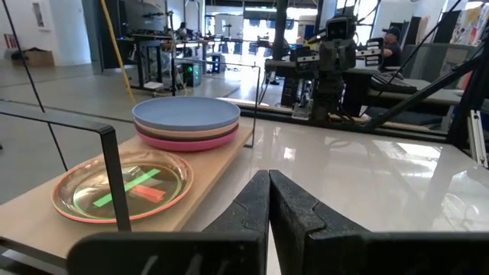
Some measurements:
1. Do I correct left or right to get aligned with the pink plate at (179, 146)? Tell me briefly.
I'd say left.
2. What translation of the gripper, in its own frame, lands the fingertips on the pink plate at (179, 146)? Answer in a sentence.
It's 4.8 inches to the left, 3.7 inches down and 11.1 inches forward in the gripper's frame.
